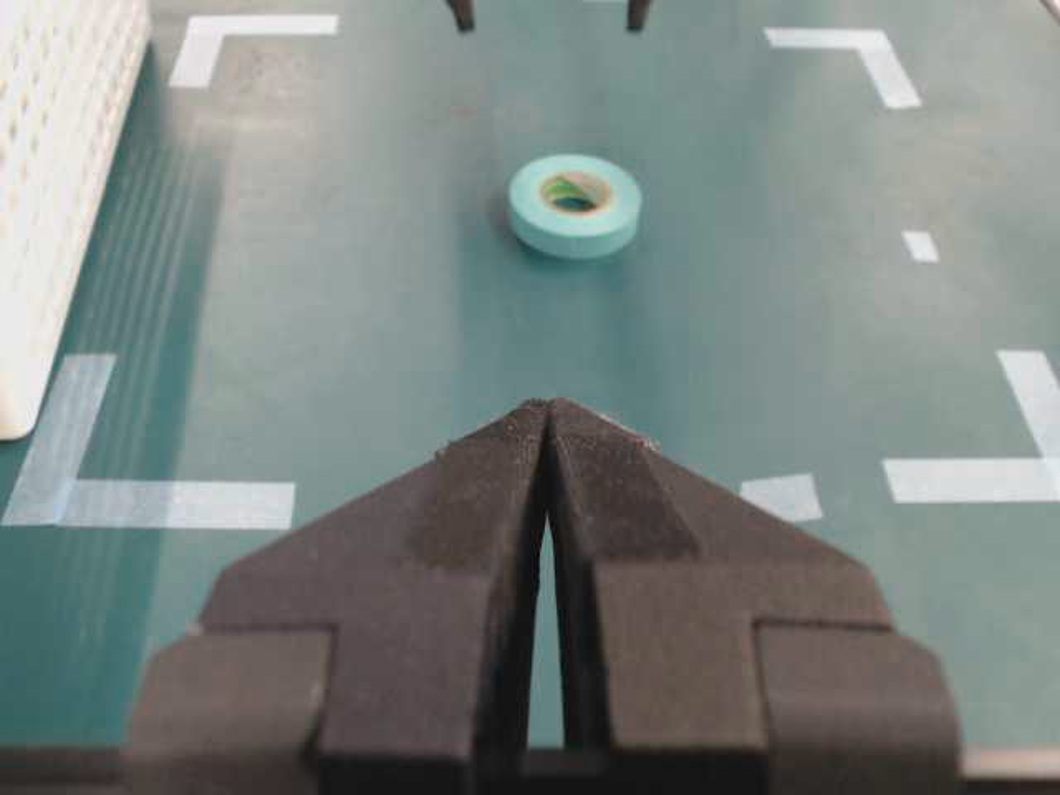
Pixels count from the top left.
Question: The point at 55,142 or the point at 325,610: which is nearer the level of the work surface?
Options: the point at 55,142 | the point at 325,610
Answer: the point at 55,142

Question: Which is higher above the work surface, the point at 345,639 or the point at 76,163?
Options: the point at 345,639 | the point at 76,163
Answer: the point at 345,639

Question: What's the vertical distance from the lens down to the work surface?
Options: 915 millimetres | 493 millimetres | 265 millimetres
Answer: 265 millimetres

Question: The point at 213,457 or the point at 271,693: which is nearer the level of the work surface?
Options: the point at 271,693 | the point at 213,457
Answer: the point at 213,457

